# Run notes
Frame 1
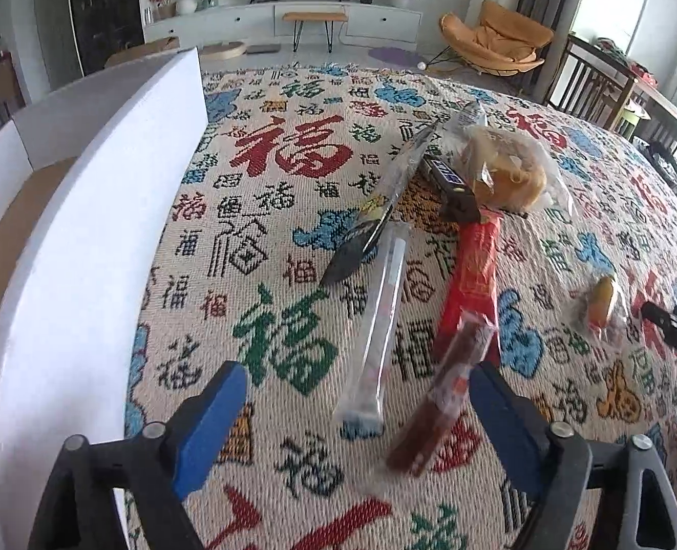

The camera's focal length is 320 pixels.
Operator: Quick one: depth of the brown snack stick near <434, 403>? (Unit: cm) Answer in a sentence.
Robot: The depth at the brown snack stick near <434, 403> is 14.8 cm.
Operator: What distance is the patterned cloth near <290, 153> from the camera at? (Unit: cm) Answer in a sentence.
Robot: The distance from the camera to the patterned cloth near <290, 153> is 28.9 cm.
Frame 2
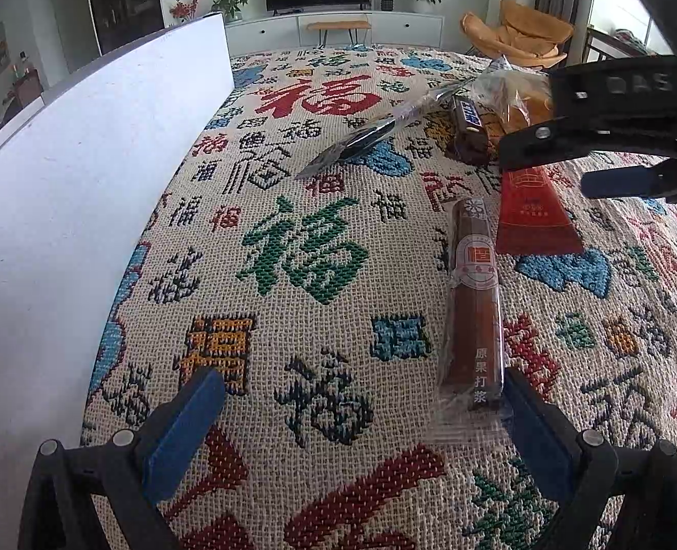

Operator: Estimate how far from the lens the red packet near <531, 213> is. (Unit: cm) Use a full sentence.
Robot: The camera's distance to the red packet near <531, 213> comes out to 13.1 cm.
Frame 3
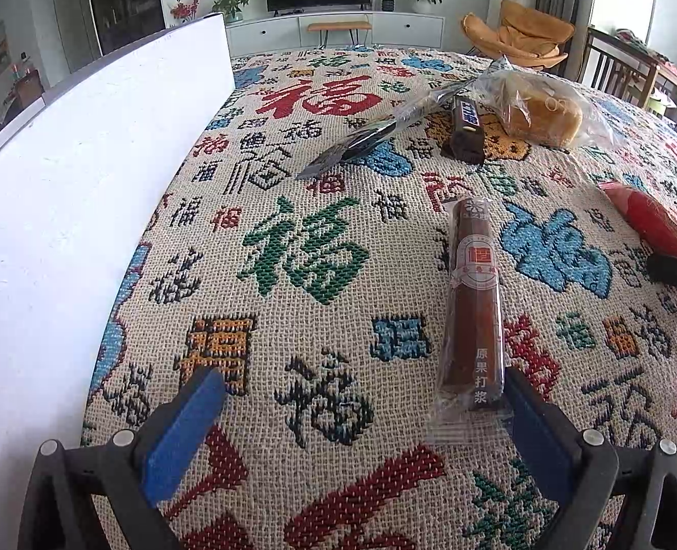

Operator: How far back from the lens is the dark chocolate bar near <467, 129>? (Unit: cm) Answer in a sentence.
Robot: The camera is separated from the dark chocolate bar near <467, 129> by 19.0 cm.
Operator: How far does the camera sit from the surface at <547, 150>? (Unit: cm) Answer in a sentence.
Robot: The camera sees the surface at <547, 150> at a depth of 21.1 cm.
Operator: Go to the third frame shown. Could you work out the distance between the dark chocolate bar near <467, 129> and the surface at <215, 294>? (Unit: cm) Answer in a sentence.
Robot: The vector from the dark chocolate bar near <467, 129> to the surface at <215, 294> has a length of 19.0 cm.
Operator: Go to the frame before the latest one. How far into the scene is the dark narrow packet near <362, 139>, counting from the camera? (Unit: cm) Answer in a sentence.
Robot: The depth of the dark narrow packet near <362, 139> is 17.3 cm.
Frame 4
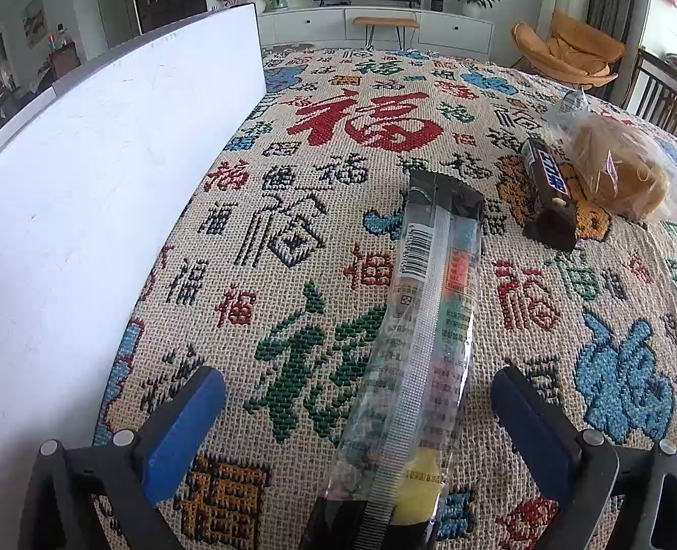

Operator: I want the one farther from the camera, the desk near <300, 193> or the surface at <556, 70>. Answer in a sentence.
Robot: Comparing how far the desk near <300, 193> and the surface at <556, 70> are from the camera, the farther is the surface at <556, 70>.
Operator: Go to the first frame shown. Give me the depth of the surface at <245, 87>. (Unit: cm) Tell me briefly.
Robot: The surface at <245, 87> sits 38.9 cm from the camera.
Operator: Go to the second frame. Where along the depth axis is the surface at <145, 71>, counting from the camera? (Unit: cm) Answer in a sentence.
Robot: The range from the camera to the surface at <145, 71> is 14.2 cm.
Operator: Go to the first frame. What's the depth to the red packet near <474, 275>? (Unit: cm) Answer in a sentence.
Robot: The photo places the red packet near <474, 275> at a depth of 19.5 cm.
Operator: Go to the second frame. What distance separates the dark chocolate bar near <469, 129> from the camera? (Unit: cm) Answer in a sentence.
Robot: Relative to the camera, the dark chocolate bar near <469, 129> sits at a depth of 19.1 cm.
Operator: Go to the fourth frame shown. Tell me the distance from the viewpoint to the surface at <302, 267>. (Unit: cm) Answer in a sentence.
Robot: The distance from the camera to the surface at <302, 267> is 14.3 cm.
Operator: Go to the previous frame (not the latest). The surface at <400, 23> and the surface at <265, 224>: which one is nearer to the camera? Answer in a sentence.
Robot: The surface at <400, 23> and the surface at <265, 224> differ in depth, and the closer of them is the surface at <265, 224>.
